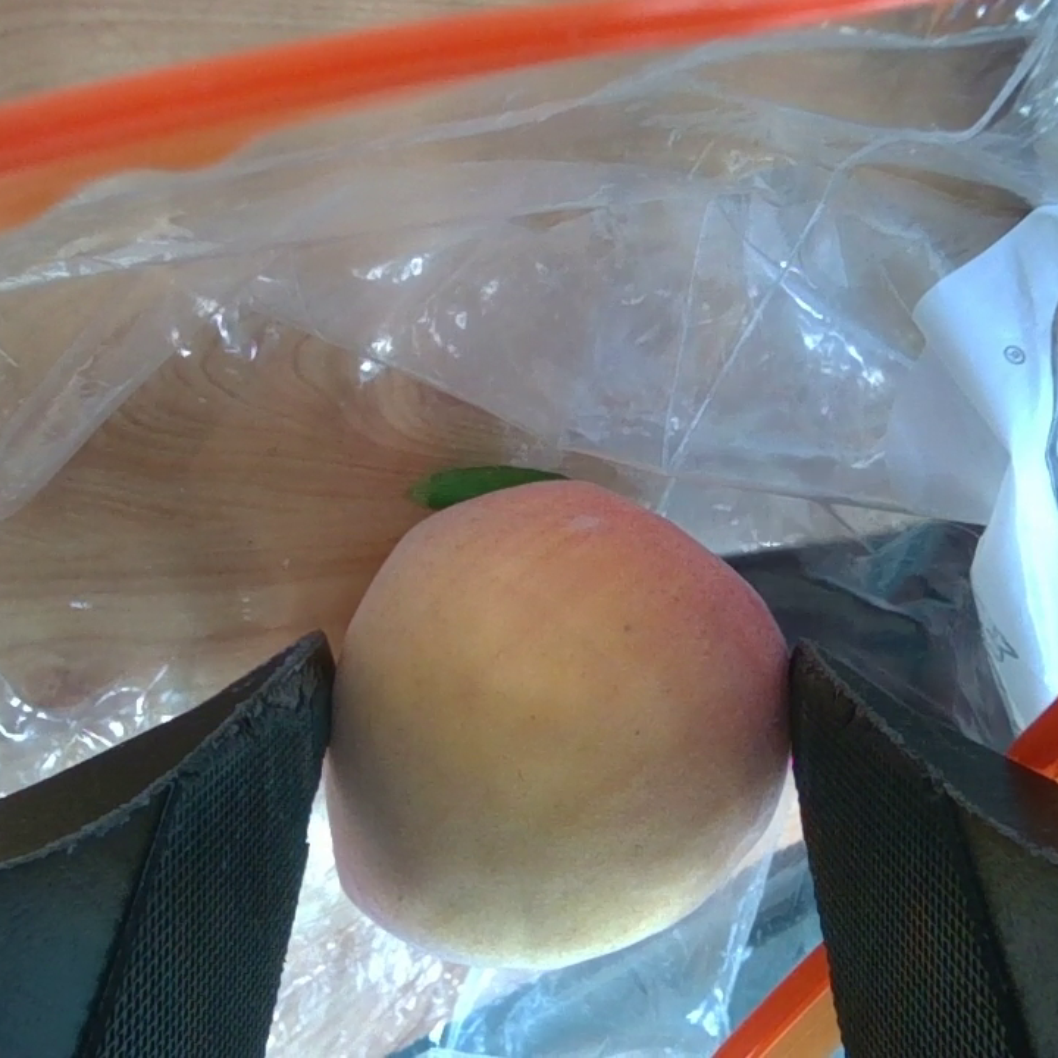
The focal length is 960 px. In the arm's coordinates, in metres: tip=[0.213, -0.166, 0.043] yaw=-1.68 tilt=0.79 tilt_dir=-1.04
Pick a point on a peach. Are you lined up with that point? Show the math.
Peach: pixel (560, 719)
Going straight down, the gripper lands at: (559, 659)
Error right in the image ≈ -0.012 m
Error up in the image ≈ 0.003 m
Image right, in the arm's axes = (cos(yaw), sin(yaw)) = (cos(-1.68), sin(-1.68)) = (-0.109, -0.994)
Image up, in the arm's axes = (-sin(yaw), cos(yaw)) = (0.994, -0.109)
Move = error right · image right + error up · image up = -0.012 · (-0.109, -0.994) + 0.003 · (0.994, -0.109) = (0.004, 0.012) m
New position = tip + move = (0.213, -0.166) + (0.004, 0.012) = (0.217, -0.154) m
Length of the move = √(0.004² + 0.012²) = 0.013 m
Lined up (within 0.02 m)? 0.013 < 0.02, so yes
